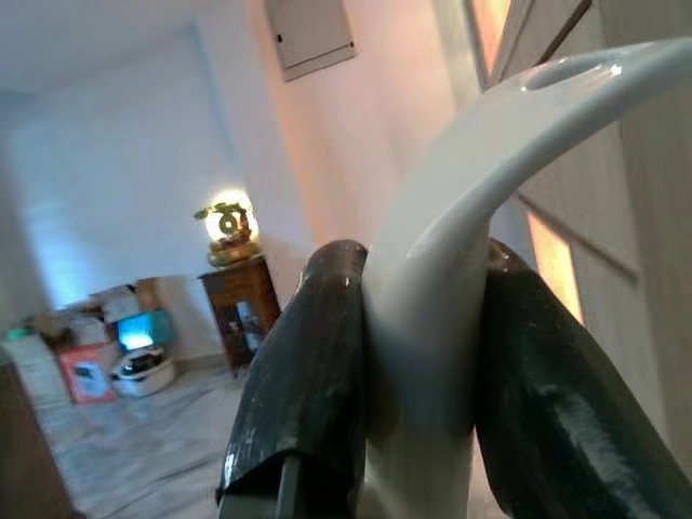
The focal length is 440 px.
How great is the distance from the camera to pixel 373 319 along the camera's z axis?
0.219 ft

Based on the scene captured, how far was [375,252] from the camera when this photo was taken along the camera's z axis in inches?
2.71

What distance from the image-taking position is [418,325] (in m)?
0.06

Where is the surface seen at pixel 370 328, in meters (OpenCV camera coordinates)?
(0.004, 0.012, 0.067)

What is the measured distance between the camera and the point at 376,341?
0.219 feet

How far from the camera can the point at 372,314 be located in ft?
0.22

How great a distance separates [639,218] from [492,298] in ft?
1.88

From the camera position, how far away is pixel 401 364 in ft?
0.22

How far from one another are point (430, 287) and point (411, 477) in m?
0.04

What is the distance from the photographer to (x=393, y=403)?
2.76 inches

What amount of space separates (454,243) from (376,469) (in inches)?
1.79

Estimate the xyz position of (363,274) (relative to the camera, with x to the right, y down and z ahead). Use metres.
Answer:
(0.003, 0.003, 0.071)

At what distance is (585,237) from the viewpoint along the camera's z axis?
81.9 centimetres

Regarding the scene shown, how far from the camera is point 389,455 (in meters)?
0.08

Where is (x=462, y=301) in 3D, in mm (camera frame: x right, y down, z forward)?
(17, 7, 63)

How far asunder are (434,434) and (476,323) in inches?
0.83
